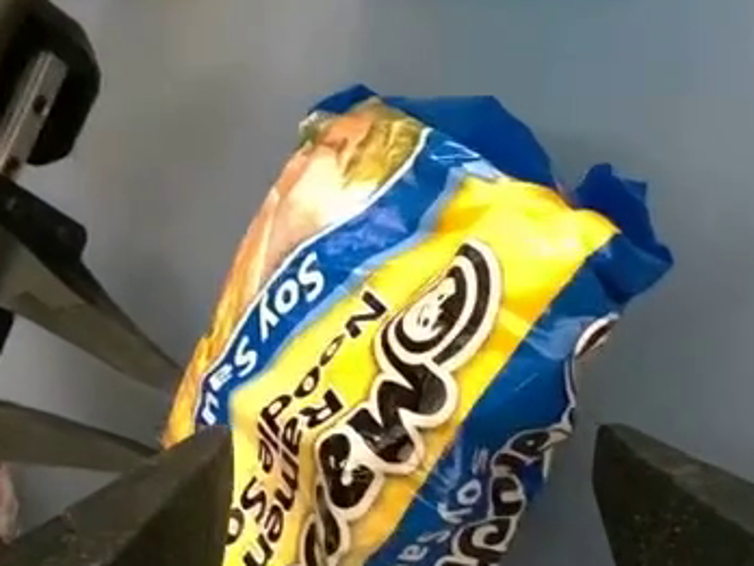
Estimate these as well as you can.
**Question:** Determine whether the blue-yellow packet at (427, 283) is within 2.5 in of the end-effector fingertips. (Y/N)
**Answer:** Y

